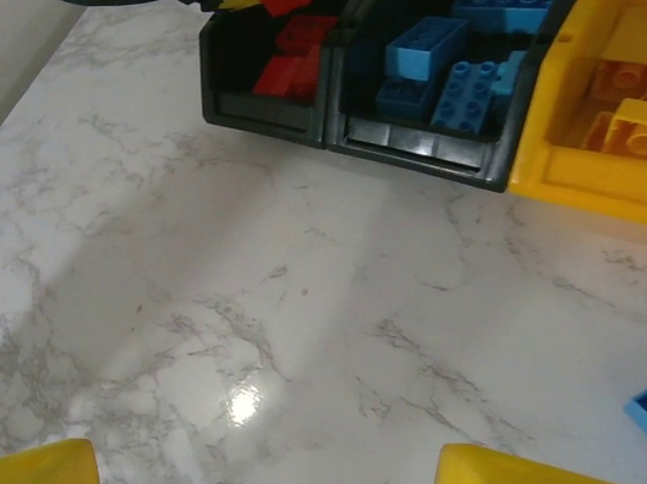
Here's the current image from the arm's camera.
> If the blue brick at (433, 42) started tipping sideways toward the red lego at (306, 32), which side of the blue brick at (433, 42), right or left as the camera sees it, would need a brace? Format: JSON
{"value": "left"}
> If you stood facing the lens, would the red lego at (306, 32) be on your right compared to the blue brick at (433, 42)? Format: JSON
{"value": "yes"}
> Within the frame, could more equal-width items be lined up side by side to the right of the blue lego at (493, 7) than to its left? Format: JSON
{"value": "no"}
